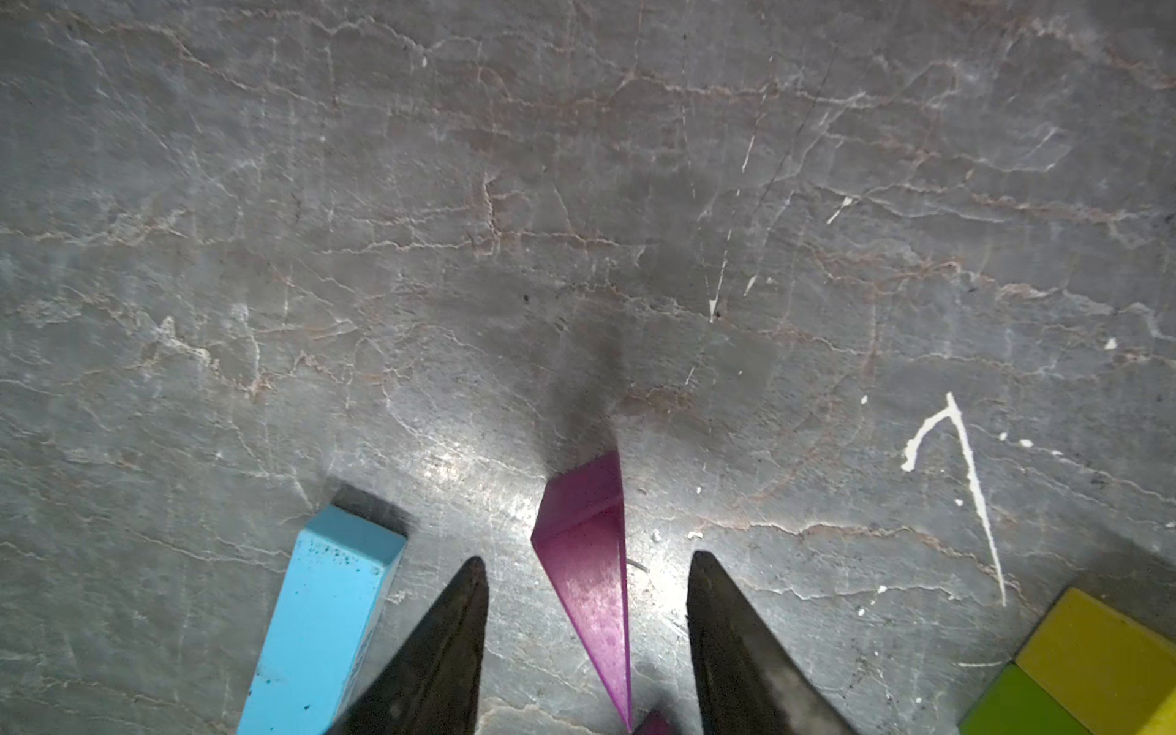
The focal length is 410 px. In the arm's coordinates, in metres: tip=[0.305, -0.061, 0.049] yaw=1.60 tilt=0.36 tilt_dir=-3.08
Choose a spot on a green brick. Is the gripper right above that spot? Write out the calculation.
Green brick: pixel (1014, 708)
Where the gripper would land: (586, 567)
Offset right in the picture ≈ 0.132 m
Offset up in the picture ≈ -0.057 m
Picture right, in the arm's axes = (cos(yaw), sin(yaw)) = (cos(1.60), sin(1.60)) = (-0.029, 1.000)
Picture up, in the arm's axes = (-sin(yaw), cos(yaw)) = (-1.000, -0.029)
Move = offset right · picture right + offset up · picture up = 0.132 · (-0.029, 1.000) + (-0.057) · (-1.000, -0.029) = (0.053, 0.134) m
Goal = tip + move = (0.305, -0.061) + (0.053, 0.134) = (0.358, 0.073) m
Distance to move = √(0.053² + 0.134²) = 0.144 m
Lined up (within 0.02 m)? 0.144 ≥ 0.02, so no
